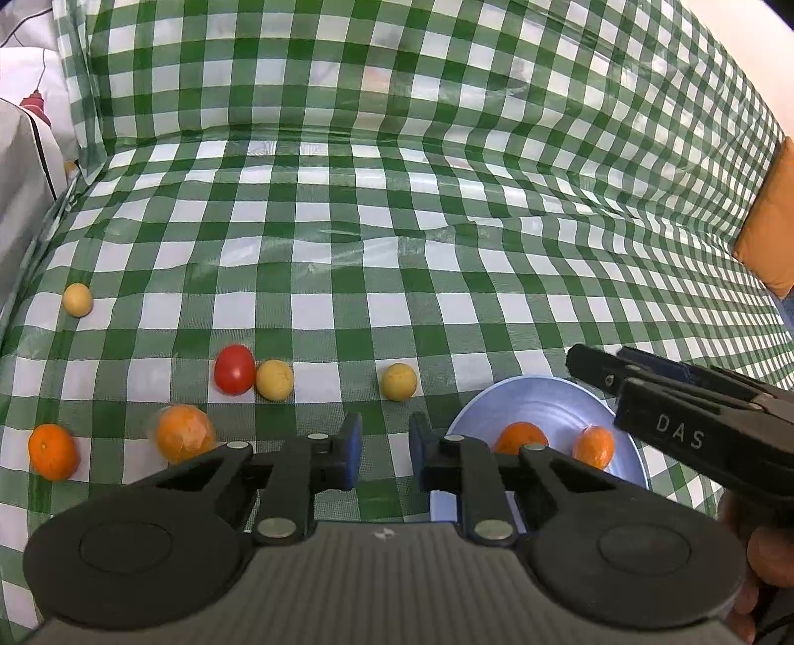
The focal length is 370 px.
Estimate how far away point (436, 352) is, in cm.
29.4
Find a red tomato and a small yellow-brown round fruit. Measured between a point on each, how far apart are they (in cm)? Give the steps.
Red tomato: at (235, 370), depth ≈ 22.4 cm
Small yellow-brown round fruit: at (274, 375), depth ≈ 23.2 cm
Gap across the image ≈ 2.4 cm
Depth gap = 23.2 - 22.4 = 0.8 cm
Total distance = √(gap across the image² + depth gap²) = √(2.4² + 0.8²) = 2.5 cm
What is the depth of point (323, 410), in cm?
25.1
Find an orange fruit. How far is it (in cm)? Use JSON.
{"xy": [519, 433], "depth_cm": 23.8}
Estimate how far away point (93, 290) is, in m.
0.24
